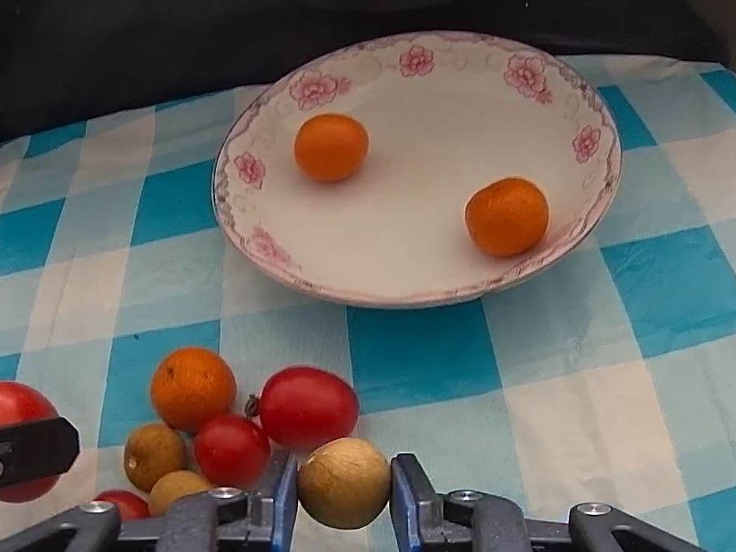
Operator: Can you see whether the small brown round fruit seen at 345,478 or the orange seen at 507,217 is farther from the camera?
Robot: orange
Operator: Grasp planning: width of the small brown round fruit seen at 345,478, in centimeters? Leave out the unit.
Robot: 2.2
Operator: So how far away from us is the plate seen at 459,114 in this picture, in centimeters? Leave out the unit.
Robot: 28.6
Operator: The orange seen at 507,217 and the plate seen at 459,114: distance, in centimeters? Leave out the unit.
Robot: 9.9
